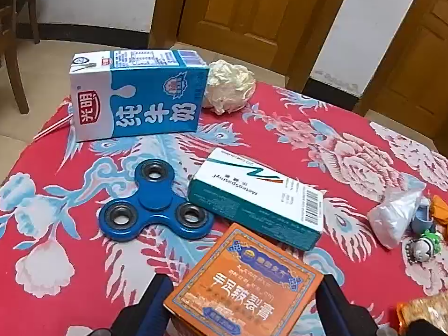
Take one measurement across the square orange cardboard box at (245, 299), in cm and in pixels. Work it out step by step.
True size ≈ 4.3 cm
Opposite edges: (195, 266), (291, 329)
Apparent size = √((291 − 195)² + (329 − 266)²) = 115 px
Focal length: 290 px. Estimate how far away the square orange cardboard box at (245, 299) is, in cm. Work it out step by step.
Depth = focal length × true size ÷ apparent size = 290 × 4.3 ÷ 115 = 10.8 cm
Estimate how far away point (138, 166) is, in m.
0.195
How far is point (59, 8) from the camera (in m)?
1.238
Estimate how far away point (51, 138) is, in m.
0.196
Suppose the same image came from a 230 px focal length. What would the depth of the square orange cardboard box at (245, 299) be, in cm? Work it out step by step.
Depth = focal length × true size ÷ apparent size = 230 × 4.3 ÷ 115 = 8.6 cm
